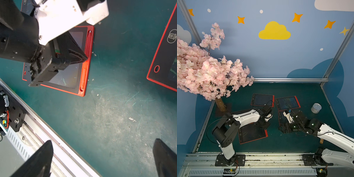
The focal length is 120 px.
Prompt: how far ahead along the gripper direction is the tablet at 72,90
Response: 6.7 in.

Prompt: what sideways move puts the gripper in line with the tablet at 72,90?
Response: Left: 2.6 in.

